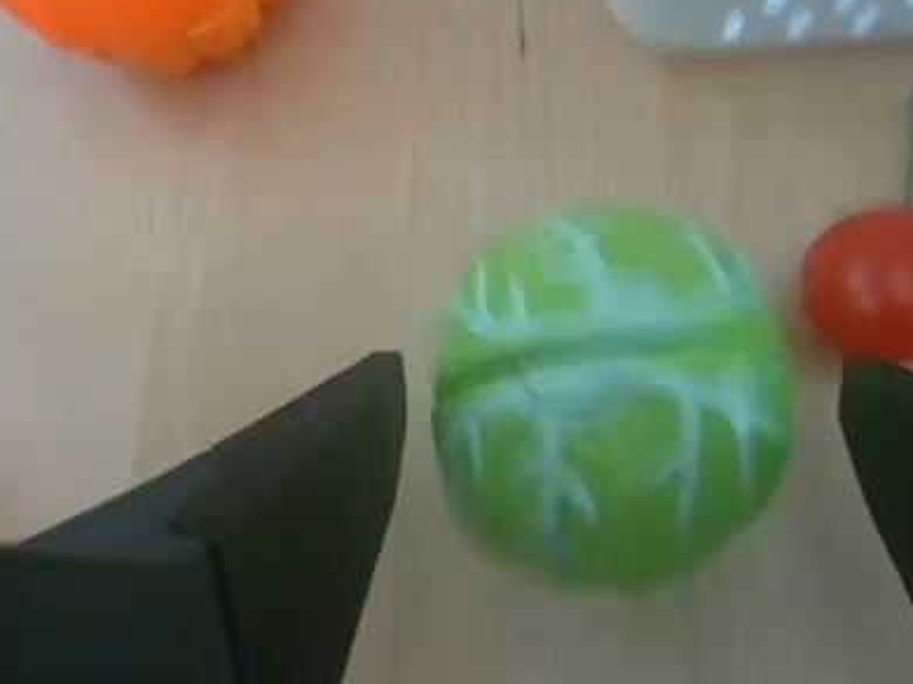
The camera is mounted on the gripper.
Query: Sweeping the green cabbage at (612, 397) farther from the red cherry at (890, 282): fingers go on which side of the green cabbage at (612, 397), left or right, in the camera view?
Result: right
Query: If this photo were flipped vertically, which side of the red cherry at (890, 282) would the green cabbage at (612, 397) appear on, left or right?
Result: left
